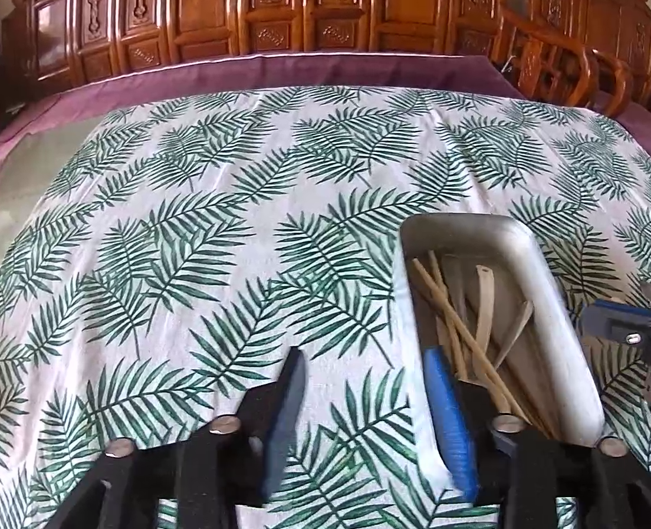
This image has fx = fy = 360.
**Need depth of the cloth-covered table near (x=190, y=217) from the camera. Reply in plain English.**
Depth: 37.1 centimeters.

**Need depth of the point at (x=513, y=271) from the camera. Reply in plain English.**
Depth: 30.3 centimeters.

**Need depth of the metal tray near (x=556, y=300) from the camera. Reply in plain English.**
Depth: 23.3 centimeters.

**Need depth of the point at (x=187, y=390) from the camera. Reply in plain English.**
Depth: 24.9 centimeters.

